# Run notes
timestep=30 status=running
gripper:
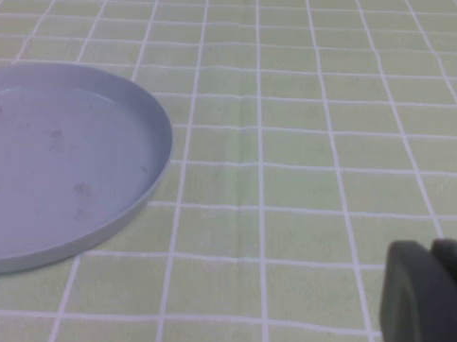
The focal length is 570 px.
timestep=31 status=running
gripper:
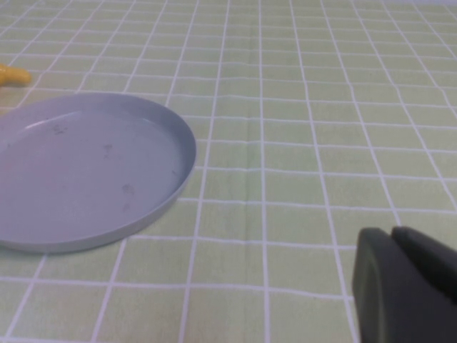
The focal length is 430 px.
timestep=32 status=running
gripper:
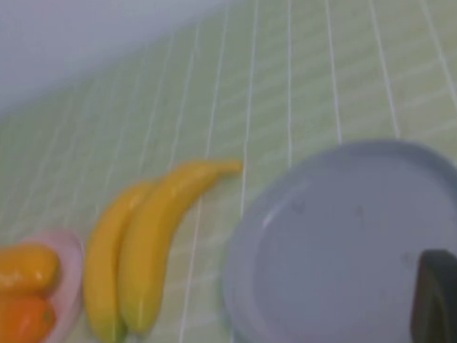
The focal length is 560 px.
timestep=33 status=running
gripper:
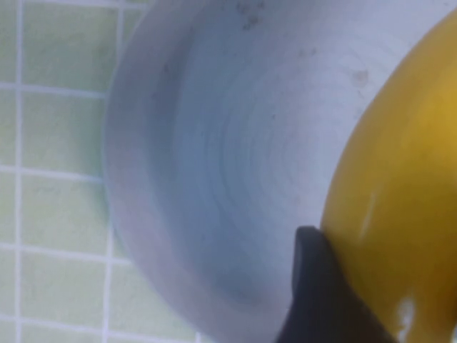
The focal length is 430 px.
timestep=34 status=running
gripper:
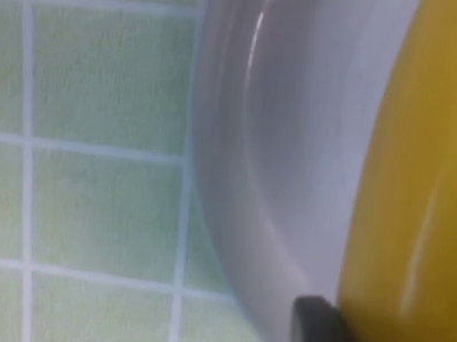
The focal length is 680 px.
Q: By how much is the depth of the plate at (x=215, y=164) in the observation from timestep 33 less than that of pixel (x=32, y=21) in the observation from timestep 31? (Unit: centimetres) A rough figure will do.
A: 42
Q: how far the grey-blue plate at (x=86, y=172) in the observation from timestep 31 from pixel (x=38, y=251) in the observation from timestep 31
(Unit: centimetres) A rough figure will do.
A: 9
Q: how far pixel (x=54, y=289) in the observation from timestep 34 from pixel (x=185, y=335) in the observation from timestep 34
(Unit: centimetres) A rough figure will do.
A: 4
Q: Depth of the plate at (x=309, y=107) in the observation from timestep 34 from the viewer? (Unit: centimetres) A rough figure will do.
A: 18
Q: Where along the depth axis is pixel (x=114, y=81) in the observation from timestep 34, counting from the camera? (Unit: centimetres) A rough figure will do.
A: 19
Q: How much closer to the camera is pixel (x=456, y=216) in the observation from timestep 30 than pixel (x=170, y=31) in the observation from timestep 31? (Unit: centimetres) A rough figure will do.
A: 26
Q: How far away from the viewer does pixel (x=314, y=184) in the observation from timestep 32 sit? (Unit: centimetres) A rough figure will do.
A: 48
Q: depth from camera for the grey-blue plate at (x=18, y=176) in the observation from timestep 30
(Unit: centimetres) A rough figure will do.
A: 35
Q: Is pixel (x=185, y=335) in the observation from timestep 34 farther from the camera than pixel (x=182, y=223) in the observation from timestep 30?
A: No.
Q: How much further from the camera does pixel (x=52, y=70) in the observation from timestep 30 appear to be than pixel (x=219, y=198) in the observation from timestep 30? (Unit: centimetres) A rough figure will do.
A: 8
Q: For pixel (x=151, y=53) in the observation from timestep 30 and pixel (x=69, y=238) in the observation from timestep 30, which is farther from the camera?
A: pixel (x=151, y=53) in the observation from timestep 30
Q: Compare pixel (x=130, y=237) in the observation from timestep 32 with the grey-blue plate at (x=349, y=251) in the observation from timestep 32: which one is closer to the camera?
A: grey-blue plate at (x=349, y=251) in the observation from timestep 32
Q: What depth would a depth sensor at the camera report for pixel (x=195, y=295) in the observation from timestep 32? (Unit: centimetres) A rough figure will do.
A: 46
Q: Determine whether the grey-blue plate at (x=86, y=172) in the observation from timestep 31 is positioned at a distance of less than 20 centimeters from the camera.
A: No.
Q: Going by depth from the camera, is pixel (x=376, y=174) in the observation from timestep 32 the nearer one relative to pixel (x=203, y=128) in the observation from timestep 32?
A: Yes.
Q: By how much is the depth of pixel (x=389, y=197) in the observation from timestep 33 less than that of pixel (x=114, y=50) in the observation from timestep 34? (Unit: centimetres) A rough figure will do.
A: 9
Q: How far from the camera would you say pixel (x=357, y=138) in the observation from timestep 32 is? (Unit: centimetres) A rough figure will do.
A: 49
